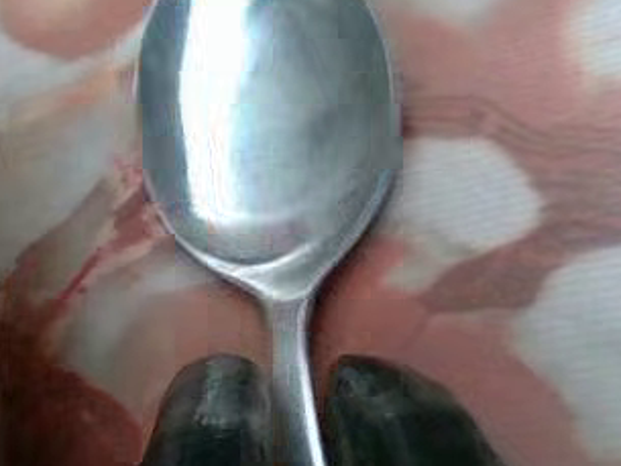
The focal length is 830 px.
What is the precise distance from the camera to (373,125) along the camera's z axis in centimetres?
12.8

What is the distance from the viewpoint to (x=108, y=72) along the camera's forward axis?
158 millimetres

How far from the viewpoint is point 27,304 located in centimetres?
13.5

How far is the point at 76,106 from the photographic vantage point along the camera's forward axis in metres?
0.156

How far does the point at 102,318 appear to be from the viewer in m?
0.128

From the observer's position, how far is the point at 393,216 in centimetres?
12.3

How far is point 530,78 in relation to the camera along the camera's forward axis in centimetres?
12.7

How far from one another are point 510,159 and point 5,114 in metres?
0.101

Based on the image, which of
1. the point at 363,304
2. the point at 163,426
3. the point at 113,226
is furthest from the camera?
the point at 113,226

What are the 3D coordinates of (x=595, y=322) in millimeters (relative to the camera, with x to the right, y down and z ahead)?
(35, 11, 105)

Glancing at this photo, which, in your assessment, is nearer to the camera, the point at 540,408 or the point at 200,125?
the point at 540,408

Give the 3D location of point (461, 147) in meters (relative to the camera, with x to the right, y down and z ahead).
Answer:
(0.022, -0.012, 0.124)

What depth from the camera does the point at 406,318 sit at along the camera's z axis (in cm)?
11.3

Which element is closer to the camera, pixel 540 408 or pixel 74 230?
pixel 540 408

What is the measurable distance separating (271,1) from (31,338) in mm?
69

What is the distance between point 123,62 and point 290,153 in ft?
0.158

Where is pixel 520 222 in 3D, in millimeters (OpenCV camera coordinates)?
(28, -1, 115)

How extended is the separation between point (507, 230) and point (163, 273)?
0.052 metres

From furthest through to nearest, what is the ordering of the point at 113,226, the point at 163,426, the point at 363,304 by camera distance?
the point at 113,226
the point at 363,304
the point at 163,426

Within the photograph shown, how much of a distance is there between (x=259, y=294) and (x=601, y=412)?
0.164 feet

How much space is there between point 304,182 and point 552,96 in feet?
0.123

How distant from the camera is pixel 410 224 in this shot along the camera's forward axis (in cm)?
12.0

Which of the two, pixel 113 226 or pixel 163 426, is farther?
pixel 113 226
